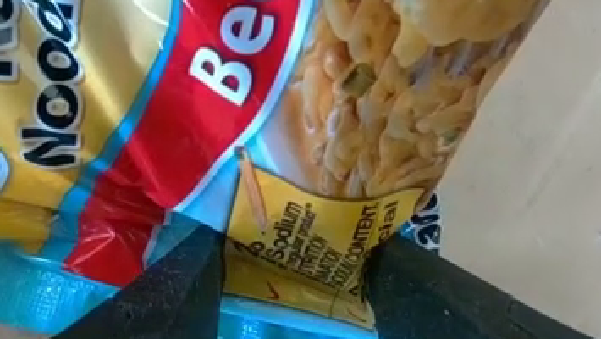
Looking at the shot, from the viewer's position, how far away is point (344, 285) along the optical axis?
0.097m

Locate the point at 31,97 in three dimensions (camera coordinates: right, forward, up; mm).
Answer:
(-42, 81, 11)

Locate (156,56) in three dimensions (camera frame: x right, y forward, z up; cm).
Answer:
(-2.1, 7.6, 1.6)

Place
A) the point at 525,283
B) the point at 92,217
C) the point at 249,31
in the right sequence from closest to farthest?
the point at 249,31 < the point at 92,217 < the point at 525,283

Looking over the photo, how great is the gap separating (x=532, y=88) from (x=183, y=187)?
0.076 meters

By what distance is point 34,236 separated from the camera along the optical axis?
0.303 ft

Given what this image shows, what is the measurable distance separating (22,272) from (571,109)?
0.112m

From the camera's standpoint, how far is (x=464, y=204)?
0.370 feet

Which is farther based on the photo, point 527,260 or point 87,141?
point 527,260

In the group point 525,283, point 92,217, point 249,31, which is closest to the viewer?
point 249,31

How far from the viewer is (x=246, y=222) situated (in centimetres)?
8.8

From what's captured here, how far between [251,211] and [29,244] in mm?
41

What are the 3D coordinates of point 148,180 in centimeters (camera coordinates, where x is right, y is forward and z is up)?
(-2.5, 8.8, -0.2)

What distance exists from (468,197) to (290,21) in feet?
0.200

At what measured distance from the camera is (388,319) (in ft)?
0.314

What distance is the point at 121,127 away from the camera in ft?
0.274

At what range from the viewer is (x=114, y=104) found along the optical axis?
0.081 m

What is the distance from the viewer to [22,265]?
0.303 ft

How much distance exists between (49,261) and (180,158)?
0.032 meters

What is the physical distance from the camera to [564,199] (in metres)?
0.117

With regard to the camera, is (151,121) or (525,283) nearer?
(151,121)

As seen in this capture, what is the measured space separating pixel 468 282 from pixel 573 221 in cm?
4.6

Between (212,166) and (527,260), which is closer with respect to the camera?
(212,166)
